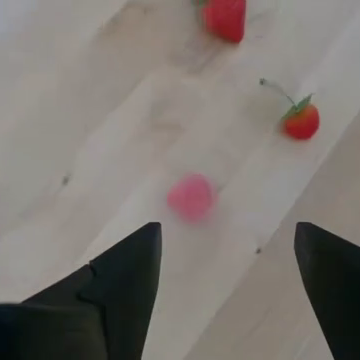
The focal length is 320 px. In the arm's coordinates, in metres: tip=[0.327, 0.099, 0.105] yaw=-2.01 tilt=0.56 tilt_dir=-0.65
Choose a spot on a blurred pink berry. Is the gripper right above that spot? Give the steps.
Blurred pink berry: at (191, 196)
Where the gripper would land: (195, 243)
Offset right in the picture ≈ -0.005 m
Offset up in the picture ≈ 0.029 m
Picture right, in the arm's axes = (cos(yaw), sin(yaw)) = (cos(-2.01), sin(-2.01)) = (-0.425, -0.905)
Picture up, in the arm's axes = (-sin(yaw), cos(yaw)) = (0.905, -0.425)
Move = offset right × picture right + offset up × picture up = -0.005 × (-0.425, -0.905) + 0.029 × (0.905, -0.425) = (0.028, -0.008) m
Target = tip + move = (0.327, 0.099) + (0.028, -0.008) = (0.355, 0.091) m
Length of the move = √(0.028² + (-0.008)²) = 0.029 m
Lined up (within 0.02 m)? 0.029 ≥ 0.02, so no
